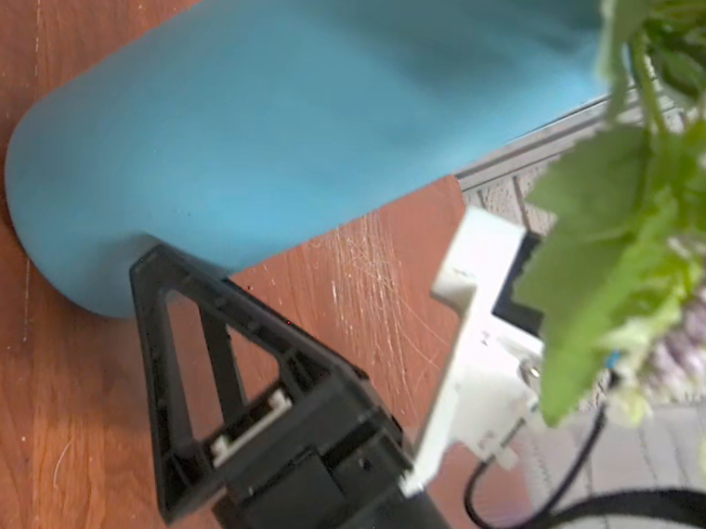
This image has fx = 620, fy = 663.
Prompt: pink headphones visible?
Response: No

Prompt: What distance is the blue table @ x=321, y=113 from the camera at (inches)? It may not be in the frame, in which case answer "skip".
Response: skip

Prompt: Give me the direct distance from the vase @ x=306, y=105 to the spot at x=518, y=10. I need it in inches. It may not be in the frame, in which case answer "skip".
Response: 2.4 inches

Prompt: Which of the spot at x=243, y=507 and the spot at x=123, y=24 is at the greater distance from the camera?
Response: The spot at x=123, y=24

